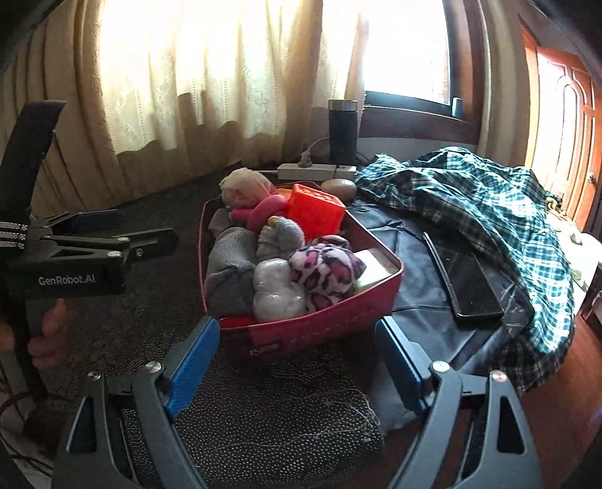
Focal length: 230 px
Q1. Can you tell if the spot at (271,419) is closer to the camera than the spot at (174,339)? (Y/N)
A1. Y.

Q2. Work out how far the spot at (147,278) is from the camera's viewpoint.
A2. 28.7 cm.

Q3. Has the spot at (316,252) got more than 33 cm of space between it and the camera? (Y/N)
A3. N.

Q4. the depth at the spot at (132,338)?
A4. 20.5 cm.

